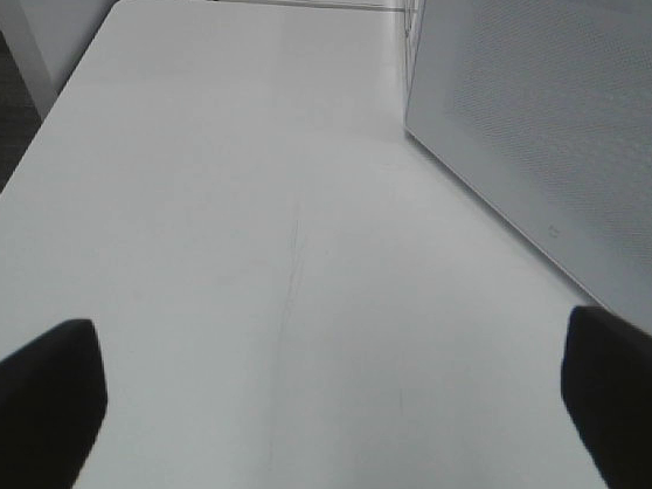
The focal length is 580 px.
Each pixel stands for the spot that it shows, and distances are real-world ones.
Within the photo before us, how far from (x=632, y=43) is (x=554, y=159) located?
0.10m

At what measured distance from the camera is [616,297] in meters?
0.40

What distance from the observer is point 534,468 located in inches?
14.01

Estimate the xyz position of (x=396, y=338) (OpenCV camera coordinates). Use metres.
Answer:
(0.050, 0.066, 0.410)

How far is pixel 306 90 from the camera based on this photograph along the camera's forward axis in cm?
58.8

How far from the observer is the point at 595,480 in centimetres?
35.2

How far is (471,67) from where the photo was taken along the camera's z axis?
16.83 inches

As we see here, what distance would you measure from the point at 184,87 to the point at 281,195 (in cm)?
18.6

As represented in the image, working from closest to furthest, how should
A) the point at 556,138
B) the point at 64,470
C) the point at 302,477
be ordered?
the point at 64,470 → the point at 302,477 → the point at 556,138

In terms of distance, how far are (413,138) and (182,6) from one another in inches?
13.70

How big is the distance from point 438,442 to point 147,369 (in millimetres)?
196

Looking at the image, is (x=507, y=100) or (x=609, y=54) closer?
(x=609, y=54)

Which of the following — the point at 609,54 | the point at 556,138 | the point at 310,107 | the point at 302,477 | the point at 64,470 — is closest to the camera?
the point at 64,470

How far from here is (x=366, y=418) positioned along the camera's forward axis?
14.76 inches

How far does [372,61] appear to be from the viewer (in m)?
0.62

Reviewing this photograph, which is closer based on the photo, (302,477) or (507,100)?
(302,477)

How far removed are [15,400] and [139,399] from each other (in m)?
0.31

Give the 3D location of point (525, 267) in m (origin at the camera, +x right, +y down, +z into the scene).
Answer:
(0.155, 0.018, 0.449)

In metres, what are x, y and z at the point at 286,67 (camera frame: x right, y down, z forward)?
(-0.042, -0.191, 0.613)

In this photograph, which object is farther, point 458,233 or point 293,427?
point 458,233

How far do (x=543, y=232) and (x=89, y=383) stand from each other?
38.9 centimetres

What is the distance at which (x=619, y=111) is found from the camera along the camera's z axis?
33.4 centimetres

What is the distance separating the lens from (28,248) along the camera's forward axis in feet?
1.51
